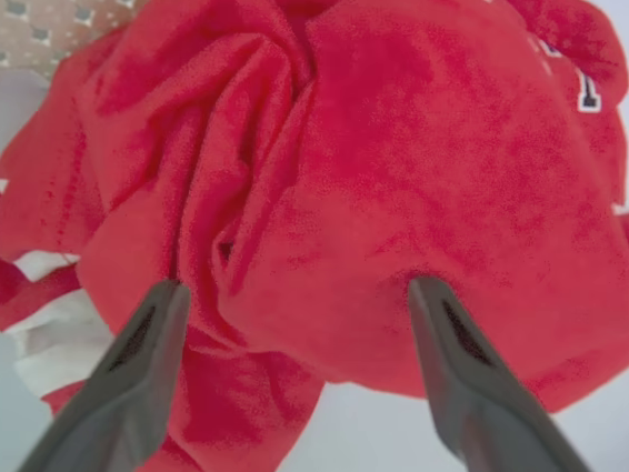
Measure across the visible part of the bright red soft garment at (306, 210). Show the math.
True size ≈ 15.6 cm
Endpoints: (94, 301), (625, 75)
Size in pixels = sqrt((625 - 94)^2 + (301 - 75)^2) = 577 px
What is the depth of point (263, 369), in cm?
13.8
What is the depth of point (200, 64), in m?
0.119
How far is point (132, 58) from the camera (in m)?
0.122
